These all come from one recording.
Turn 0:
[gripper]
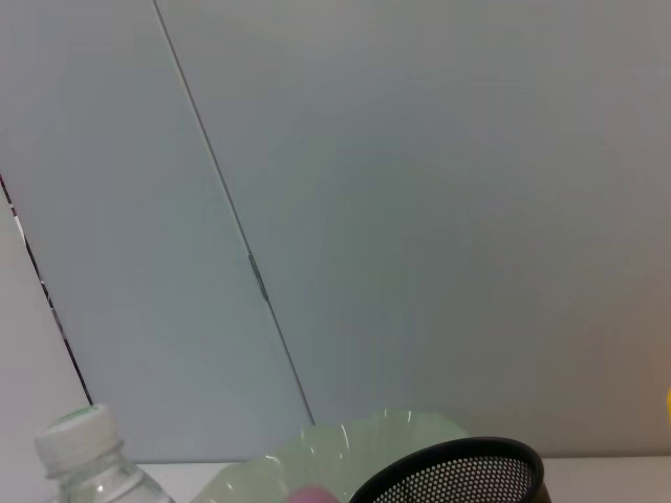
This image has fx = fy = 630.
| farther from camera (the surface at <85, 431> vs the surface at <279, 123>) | The surface at <279, 123>. |
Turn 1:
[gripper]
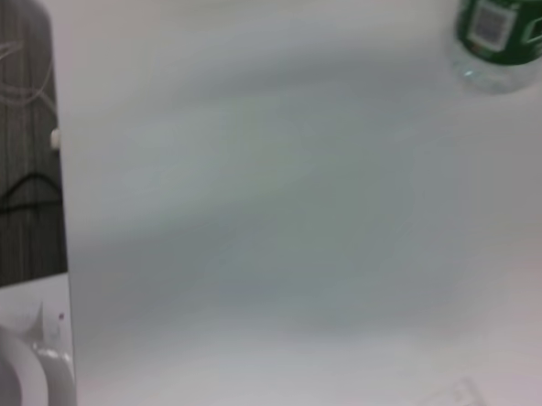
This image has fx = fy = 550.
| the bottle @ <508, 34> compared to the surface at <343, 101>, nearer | The bottle @ <508, 34>. |
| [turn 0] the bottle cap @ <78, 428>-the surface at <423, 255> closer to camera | The bottle cap @ <78, 428>. |
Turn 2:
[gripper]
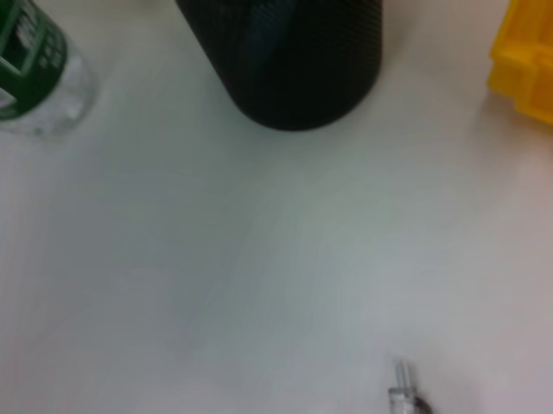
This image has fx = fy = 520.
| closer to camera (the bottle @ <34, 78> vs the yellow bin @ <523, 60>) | The yellow bin. |
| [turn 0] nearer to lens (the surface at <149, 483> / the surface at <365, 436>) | The surface at <149, 483>. |
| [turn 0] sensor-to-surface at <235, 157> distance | 22.2 inches. |
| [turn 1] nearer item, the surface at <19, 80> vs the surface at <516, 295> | The surface at <516, 295>. |
